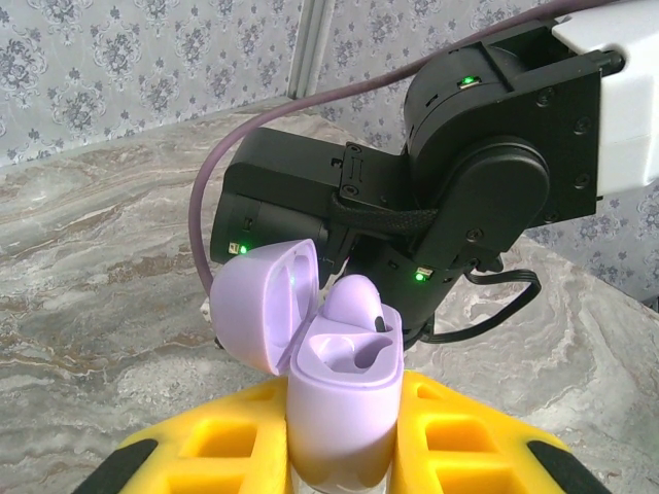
Input: Please work out how wide the lilac earbud @ (353, 304) is.
Output: 1.0 centimeters
Input: Give an estimate of the distance between the lilac charging case @ (337, 350) and the lilac earbud @ (353, 304).
Output: 0.9 centimeters
